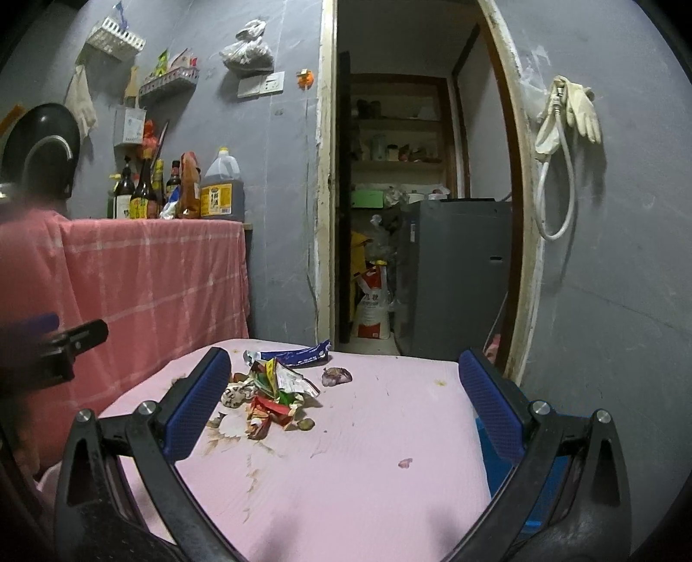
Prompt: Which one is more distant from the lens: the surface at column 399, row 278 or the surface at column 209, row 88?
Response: the surface at column 399, row 278

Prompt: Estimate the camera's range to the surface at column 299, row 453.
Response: ~20cm

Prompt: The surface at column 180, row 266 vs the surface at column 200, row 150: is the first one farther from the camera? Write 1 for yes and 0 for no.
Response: 0

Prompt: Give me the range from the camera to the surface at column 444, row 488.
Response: ~15cm

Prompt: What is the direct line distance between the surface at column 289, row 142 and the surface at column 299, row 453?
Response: ~80cm

